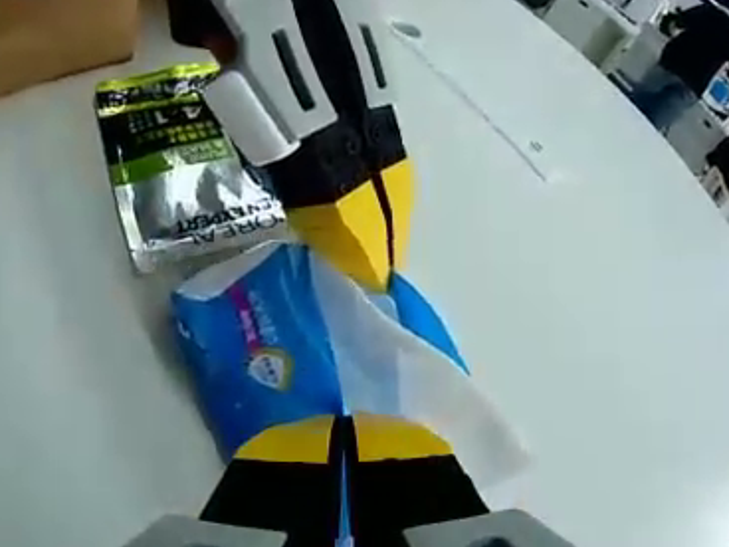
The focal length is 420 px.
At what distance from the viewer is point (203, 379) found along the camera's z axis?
0.500ft

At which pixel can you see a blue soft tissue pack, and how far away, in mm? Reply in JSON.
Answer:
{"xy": [260, 339], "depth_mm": 141}

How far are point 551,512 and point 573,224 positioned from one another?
249 mm

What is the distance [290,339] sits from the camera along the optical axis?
0.457ft

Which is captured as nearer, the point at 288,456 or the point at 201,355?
the point at 288,456

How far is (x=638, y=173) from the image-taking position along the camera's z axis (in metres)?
0.498

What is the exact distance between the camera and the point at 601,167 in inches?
17.49

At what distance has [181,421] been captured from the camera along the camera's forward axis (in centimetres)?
15.8

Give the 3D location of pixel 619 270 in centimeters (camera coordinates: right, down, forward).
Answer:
(23.9, 0.3, 34.0)

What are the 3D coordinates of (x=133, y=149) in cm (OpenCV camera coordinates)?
(-13.8, -7.2, 21.3)

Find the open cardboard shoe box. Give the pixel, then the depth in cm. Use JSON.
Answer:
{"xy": [26, 32], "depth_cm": 16.9}

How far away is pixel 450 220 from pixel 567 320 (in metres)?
0.113

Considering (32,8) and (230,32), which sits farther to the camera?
(32,8)

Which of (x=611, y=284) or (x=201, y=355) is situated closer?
(x=201, y=355)

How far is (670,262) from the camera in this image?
0.400 metres

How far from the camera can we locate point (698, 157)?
194.5 cm

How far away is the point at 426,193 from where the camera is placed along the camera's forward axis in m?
0.289

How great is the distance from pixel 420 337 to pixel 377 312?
0.067 ft

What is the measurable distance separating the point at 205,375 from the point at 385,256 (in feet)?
0.271
